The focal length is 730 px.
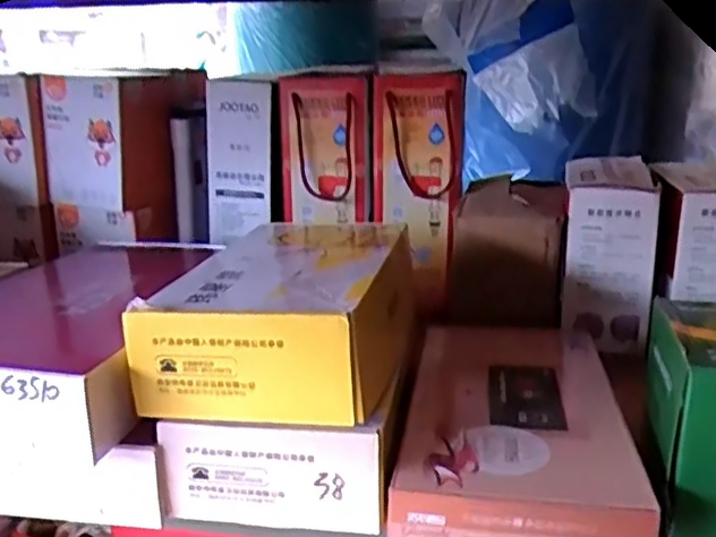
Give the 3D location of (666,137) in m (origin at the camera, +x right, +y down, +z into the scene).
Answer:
(0.842, -0.357, 1.992)

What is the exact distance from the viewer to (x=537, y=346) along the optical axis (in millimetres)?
792

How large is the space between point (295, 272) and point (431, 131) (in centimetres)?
37.0

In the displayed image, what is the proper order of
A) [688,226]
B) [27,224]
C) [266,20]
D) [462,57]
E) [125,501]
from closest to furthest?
[125,501] → [688,226] → [27,224] → [266,20] → [462,57]

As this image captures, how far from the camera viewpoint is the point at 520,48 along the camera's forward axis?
6.244 ft

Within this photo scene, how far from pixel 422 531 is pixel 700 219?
51.7 cm

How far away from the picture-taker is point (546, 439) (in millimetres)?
584

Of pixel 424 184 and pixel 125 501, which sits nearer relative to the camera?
pixel 125 501

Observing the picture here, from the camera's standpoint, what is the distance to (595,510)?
492mm

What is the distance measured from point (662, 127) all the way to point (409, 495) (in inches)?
69.33

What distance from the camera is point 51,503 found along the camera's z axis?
1.850 feet

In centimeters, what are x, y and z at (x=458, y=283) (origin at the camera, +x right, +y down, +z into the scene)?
(12.7, 1.9, 92.1)

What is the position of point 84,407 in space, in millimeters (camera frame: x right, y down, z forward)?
(-194, 98, 512)

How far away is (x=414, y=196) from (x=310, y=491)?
50.2 cm

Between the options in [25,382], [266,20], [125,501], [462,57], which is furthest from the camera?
[462,57]

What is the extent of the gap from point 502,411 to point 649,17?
1.582 metres

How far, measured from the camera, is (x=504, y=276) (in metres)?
0.882

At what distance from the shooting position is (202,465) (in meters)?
0.546

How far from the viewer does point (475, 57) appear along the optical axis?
2.002 meters

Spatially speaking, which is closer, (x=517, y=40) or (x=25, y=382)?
(x=25, y=382)

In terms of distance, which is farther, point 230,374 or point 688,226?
point 688,226

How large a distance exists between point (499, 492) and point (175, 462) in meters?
0.242

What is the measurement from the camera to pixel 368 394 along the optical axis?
1.742 ft
